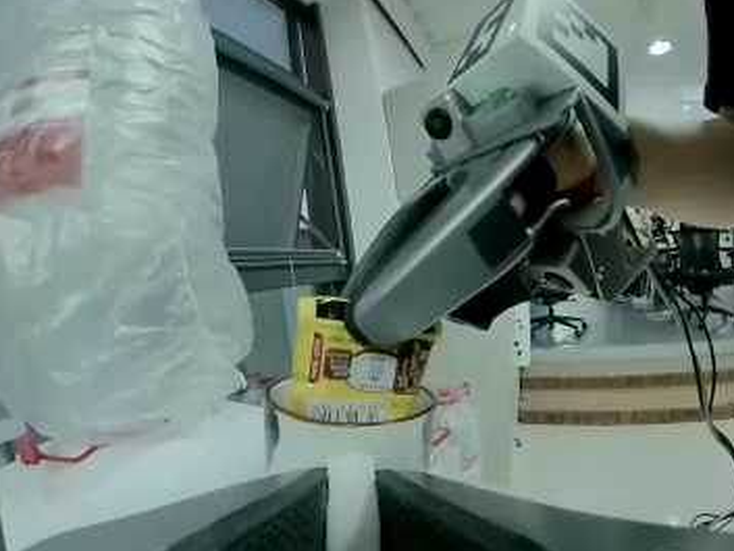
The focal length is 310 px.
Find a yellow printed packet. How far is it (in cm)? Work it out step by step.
Pixel: (344, 379)
Opposite edges: (295, 350), (420, 382)
Span in the image = √((420 − 295)² + (382 − 350)²) = 129 px
Real span ≈ 5.6 cm
Depth = focal length × real span / span in the image = 310 × 5.6 / 129 = 13.5 cm
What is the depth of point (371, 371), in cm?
13.1
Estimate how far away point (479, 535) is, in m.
0.06
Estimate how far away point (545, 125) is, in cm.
9.9
